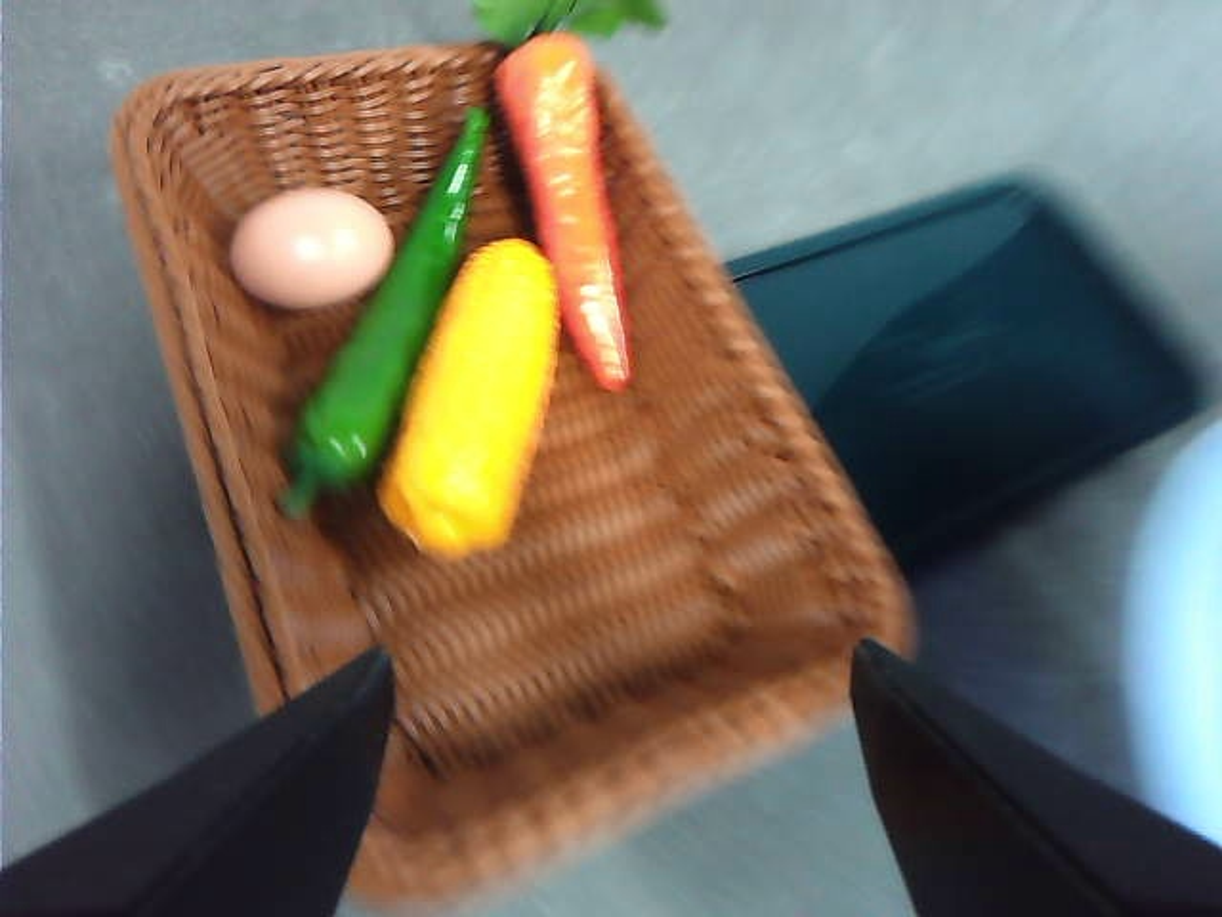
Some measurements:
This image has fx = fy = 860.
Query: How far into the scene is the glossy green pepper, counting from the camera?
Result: 320 mm.
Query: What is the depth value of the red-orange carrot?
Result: 350 mm.
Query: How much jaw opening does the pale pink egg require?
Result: 60 mm.
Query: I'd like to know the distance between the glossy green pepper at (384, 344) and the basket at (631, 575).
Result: 126 mm.
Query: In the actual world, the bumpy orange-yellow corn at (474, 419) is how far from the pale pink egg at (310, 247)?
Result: 98 mm.
